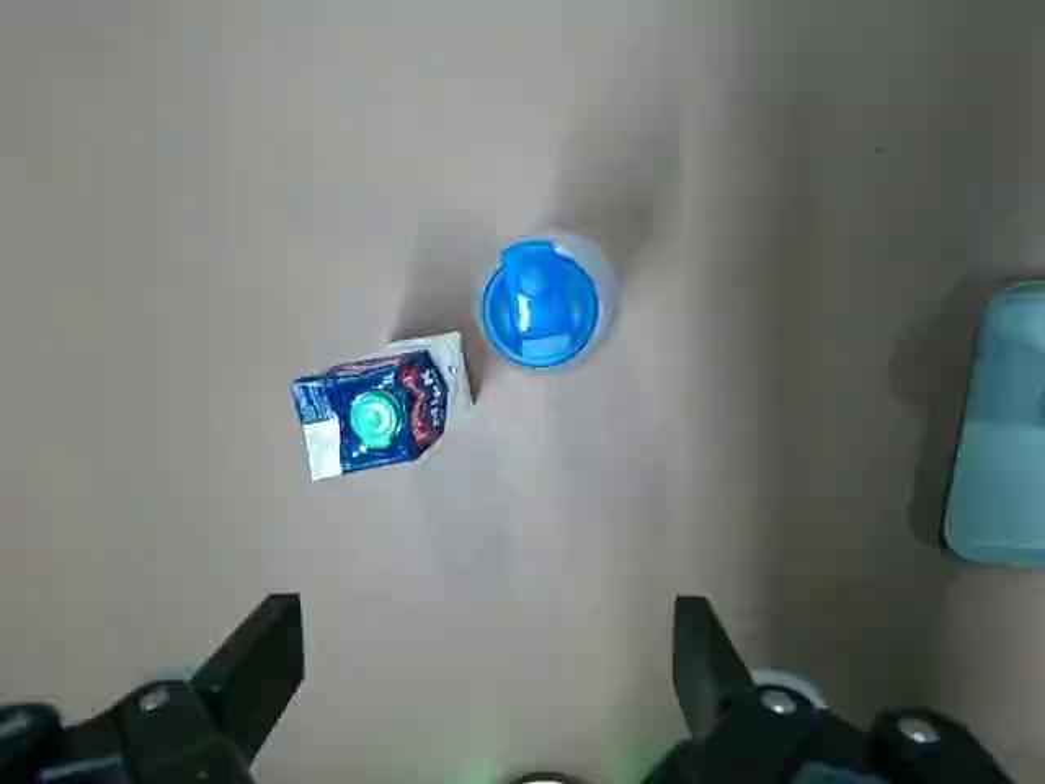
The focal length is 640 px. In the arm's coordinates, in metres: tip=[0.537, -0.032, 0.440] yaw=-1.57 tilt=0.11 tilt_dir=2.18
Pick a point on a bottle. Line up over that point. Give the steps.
Bottle: at (549, 294)
Going straight down, the gripper lands at: (568, 365)
Error right in the image ≈ 0.000 m
Error up in the image ≈ 0.072 m
Image right, in the arm's axes = (cos(yaw), sin(yaw)) = (cos(-1.57), sin(-1.57)) = (0.001, -1.000)
Image up, in the arm's axes = (-sin(yaw), cos(yaw)) = (1.000, 0.001)
Move = error right · image right + error up · image up = 0.000 · (0.001, -1.000) + 0.072 · (1.000, 0.001) = (0.072, 0.000) m
New position = tip + move = (0.537, -0.032) + (0.072, 0.000) = (0.609, -0.032) m
Distance to move = √(0.072² + 0.000²) = 0.072 m
Already lined up (within 0.02 m)? 0.072 ≥ 0.02, so no
